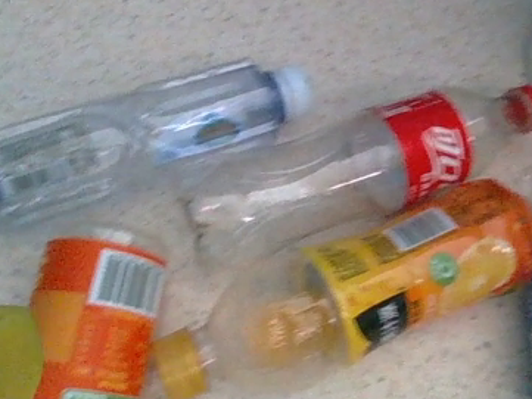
The span of the orange-yellow bottle seen at (307, 309) along its longest direction is 7.9 inches.
By my estimate, the orange-yellow bottle seen at (307, 309) is 10.3 inches from the camera.
A grasp on the orange-yellow bottle seen at (307, 309) requires a jaw opening of about 2.1 inches.
